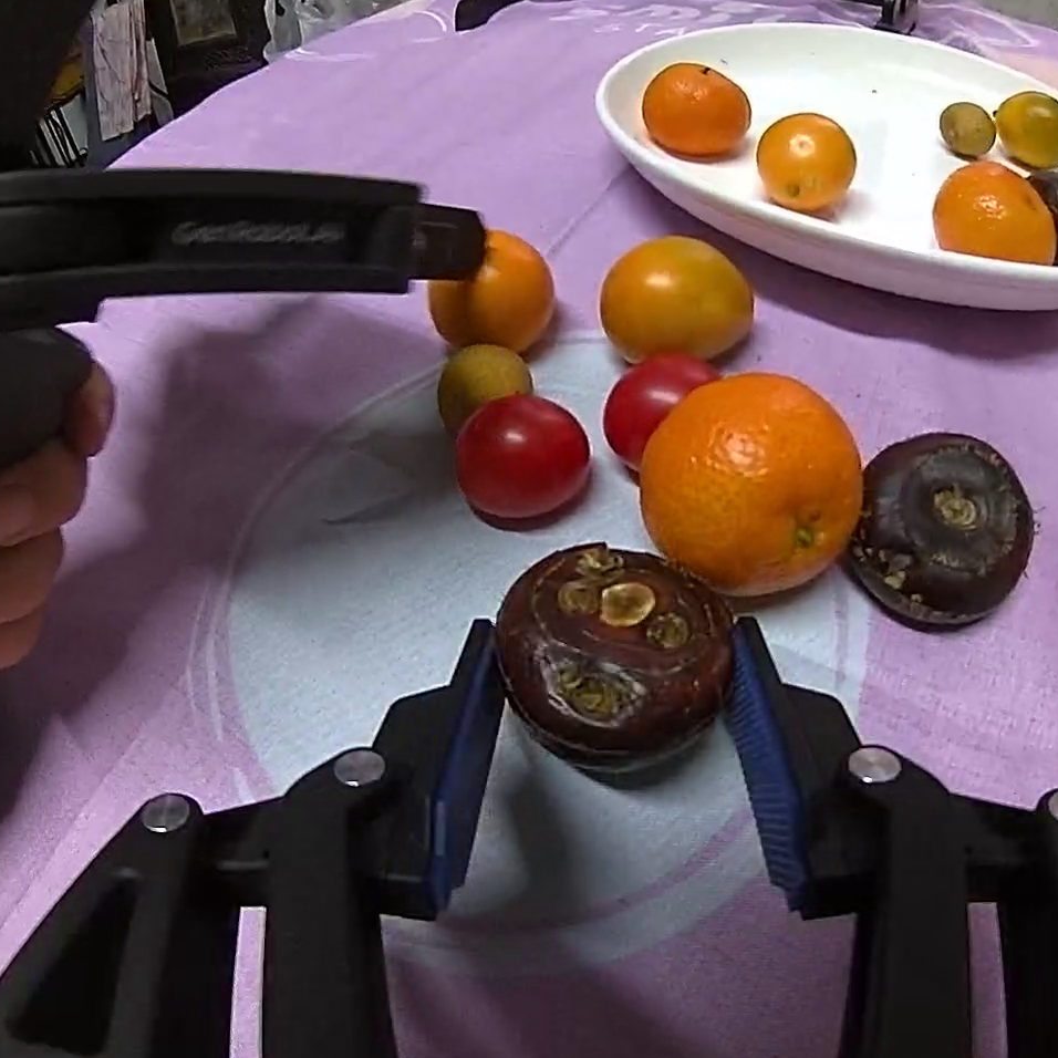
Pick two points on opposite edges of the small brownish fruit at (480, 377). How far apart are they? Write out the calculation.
Physical size ≈ 2.4 cm
Edges: (437, 401), (520, 357)
Apparent size = √((520 − 437)² + (401 − 357)²) = 94 px
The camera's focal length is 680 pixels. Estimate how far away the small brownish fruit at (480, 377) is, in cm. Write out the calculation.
Depth = focal length × physical size / apparent size = 680 × 2.4 / 94 = 17.4 cm
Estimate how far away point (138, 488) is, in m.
0.177
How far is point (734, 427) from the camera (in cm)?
12.0
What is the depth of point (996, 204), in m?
0.176
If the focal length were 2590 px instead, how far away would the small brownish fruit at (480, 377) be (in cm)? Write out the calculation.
Depth = focal length × physical size / apparent size = 2590 × 2.4 / 94 = 66.1 cm
